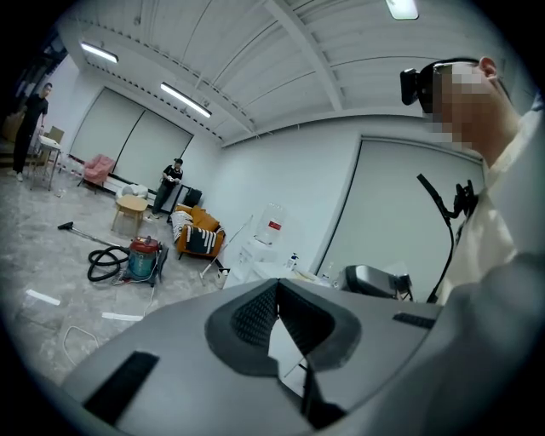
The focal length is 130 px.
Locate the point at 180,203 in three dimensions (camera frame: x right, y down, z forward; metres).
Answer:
(-2.537, -0.384, 3.037)

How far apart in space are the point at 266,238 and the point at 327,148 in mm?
1324

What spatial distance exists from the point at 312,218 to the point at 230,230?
1469mm

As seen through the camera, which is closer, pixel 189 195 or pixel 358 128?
pixel 358 128

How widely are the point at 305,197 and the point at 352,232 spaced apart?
0.631 metres

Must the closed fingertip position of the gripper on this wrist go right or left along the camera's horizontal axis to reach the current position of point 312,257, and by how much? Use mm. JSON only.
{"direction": "right", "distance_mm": 357}

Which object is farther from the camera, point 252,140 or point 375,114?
point 252,140

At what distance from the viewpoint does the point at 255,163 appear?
233.6 centimetres

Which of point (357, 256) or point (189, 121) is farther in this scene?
point (189, 121)

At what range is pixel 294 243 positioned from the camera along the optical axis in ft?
4.434

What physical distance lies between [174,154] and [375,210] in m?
4.899

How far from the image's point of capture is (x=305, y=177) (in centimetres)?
151.7

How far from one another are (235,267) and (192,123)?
170.53 inches

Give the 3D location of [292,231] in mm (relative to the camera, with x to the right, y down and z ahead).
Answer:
(204, 154, 1411)

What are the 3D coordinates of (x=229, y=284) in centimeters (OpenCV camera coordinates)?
(-51.0, 77.6, 134.0)

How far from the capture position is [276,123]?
2.074m

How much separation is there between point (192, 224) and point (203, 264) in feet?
3.176

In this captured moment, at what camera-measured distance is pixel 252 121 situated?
239.7 centimetres

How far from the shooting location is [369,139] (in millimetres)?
1256

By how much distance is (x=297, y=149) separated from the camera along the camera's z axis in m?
1.750

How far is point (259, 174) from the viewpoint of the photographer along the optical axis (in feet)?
6.972

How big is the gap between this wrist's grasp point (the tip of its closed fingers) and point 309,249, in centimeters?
119.6

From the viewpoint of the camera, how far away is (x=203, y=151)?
11.714ft

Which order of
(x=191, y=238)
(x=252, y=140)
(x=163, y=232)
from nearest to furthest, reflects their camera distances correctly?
(x=191, y=238) < (x=163, y=232) < (x=252, y=140)

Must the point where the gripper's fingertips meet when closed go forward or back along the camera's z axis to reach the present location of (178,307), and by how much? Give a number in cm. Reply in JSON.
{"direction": "back", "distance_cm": 5.2}

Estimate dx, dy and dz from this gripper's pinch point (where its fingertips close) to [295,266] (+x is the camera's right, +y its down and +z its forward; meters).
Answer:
(0.193, 0.415, 1.074)

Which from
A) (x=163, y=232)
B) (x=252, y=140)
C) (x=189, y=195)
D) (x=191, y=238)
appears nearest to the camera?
(x=191, y=238)
